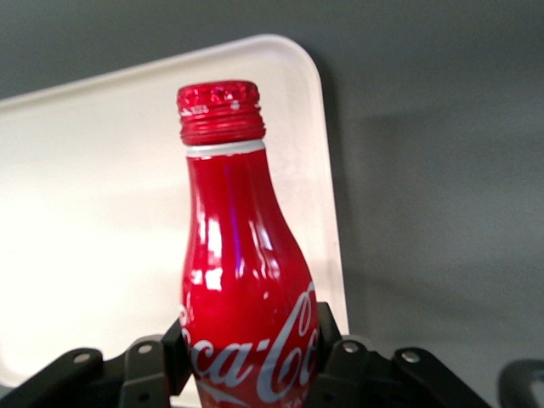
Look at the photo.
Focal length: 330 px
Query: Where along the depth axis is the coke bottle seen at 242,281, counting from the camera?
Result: 4.0 in
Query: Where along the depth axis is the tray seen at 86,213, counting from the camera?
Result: 10.7 in
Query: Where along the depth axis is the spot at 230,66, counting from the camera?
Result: 8.7 in
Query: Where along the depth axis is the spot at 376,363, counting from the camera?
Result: 4.1 in
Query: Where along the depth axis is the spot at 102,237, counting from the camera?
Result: 10.7 in
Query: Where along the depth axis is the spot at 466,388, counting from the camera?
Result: 3.3 in
